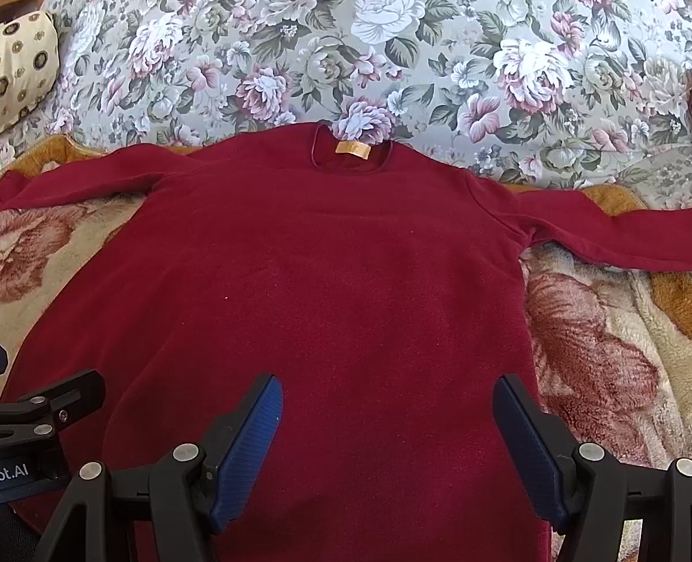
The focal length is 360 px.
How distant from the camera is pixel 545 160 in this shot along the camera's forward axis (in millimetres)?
419

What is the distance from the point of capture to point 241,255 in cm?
25.7

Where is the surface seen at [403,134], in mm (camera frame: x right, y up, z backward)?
(73, 195, -444)

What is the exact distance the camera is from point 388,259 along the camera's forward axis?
261 mm

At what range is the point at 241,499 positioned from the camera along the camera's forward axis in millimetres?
75

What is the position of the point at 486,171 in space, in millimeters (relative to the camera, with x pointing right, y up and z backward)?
(188, 150, -445)

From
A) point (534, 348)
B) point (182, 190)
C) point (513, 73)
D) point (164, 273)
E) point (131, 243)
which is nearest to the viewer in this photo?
point (534, 348)

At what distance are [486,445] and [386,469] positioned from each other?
0.170 feet

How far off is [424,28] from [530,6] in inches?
6.60

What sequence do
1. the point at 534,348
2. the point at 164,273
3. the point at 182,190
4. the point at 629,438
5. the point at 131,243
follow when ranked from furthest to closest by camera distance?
the point at 182,190 > the point at 131,243 > the point at 164,273 > the point at 534,348 > the point at 629,438

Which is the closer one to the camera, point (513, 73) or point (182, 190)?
point (182, 190)

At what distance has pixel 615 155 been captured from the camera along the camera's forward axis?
38.4 cm

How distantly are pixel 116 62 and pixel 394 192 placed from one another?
1.855 ft

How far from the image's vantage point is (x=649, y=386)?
175mm

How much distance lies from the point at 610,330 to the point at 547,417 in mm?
205

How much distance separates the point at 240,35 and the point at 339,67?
0.17 metres

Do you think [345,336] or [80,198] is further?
[80,198]

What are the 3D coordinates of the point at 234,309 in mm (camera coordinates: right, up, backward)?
(-69, -17, -212)

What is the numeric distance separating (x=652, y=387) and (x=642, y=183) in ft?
1.11

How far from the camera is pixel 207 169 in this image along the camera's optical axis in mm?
390

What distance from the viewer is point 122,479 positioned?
2.62 inches

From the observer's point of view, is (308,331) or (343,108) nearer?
(308,331)

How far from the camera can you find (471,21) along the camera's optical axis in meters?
0.38
